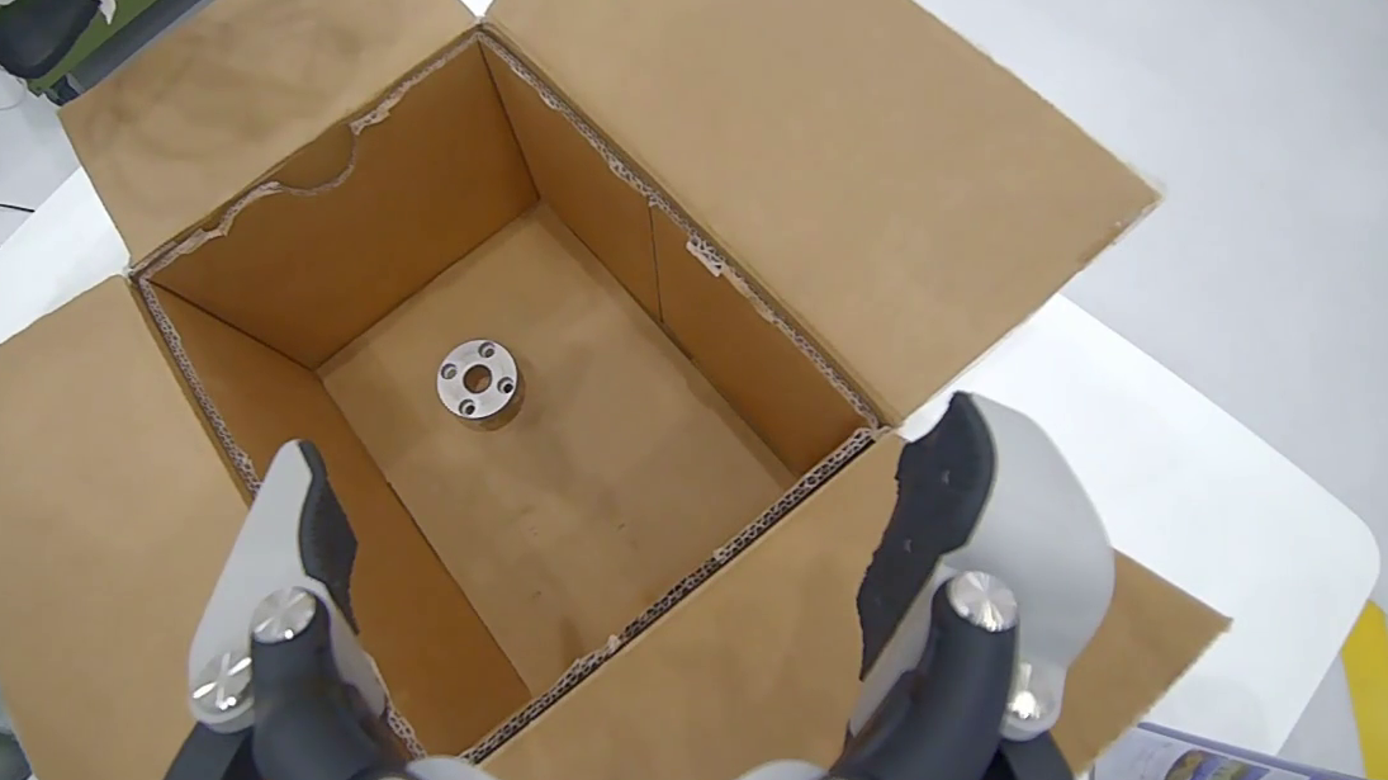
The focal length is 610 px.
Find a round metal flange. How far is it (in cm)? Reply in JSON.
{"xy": [477, 379], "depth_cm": 41.7}
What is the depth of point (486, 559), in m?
0.398
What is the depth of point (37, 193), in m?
1.255
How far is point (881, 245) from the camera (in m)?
0.235
